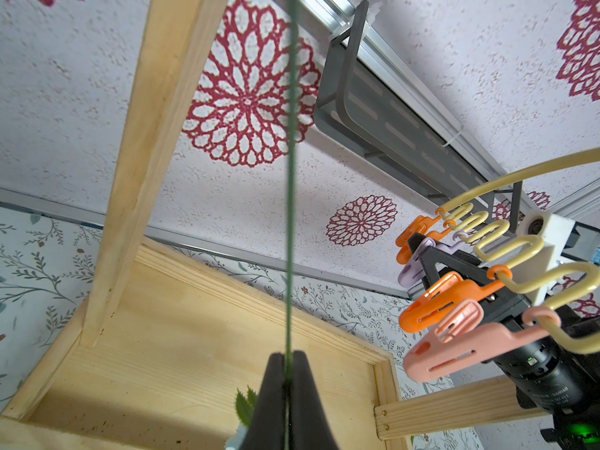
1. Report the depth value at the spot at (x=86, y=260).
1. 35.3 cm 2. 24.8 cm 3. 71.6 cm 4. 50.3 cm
1
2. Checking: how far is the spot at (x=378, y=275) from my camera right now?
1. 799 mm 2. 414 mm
1
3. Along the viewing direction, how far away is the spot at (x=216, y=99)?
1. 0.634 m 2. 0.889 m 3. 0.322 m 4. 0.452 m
3
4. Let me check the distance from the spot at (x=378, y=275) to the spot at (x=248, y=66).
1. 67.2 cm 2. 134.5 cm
1
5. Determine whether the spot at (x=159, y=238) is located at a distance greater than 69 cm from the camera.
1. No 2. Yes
1
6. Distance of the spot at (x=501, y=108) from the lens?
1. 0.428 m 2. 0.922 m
1
